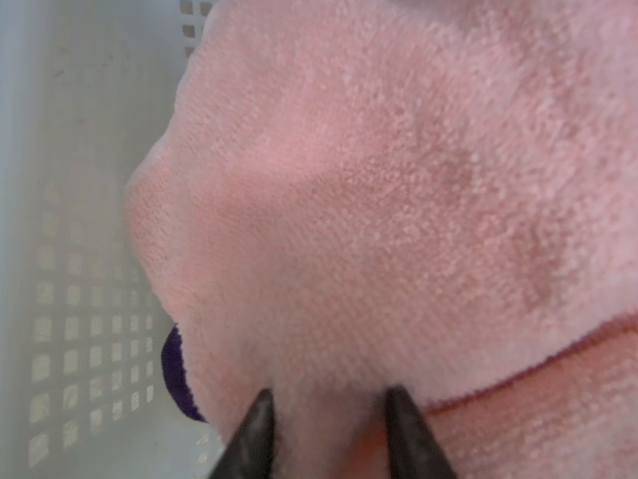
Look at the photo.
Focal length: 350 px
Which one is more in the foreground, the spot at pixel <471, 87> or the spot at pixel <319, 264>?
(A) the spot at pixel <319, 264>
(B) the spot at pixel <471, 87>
(B) the spot at pixel <471, 87>
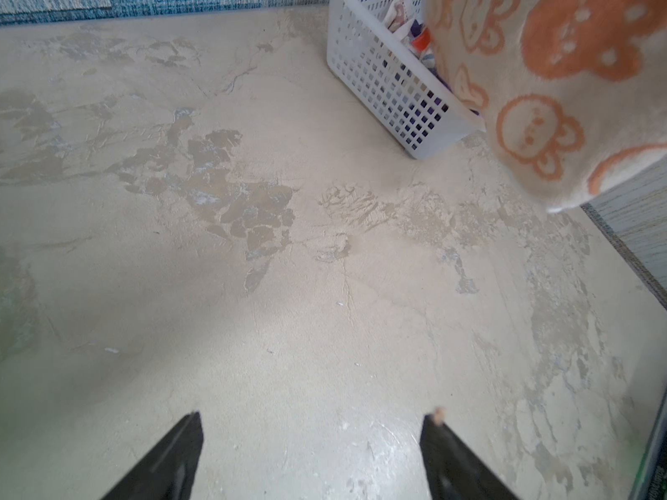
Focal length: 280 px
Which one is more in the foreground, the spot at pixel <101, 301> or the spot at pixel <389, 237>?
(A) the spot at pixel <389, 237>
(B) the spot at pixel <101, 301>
(B) the spot at pixel <101, 301>
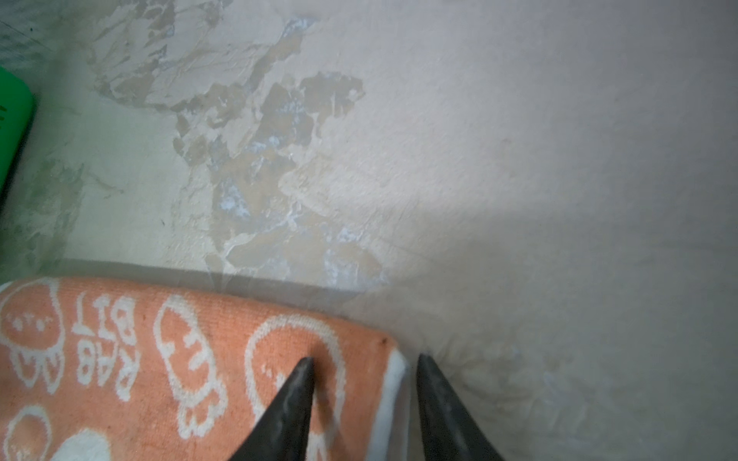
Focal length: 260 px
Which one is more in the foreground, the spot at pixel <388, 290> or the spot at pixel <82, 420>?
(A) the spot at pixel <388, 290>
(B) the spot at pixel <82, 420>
(A) the spot at pixel <388, 290>
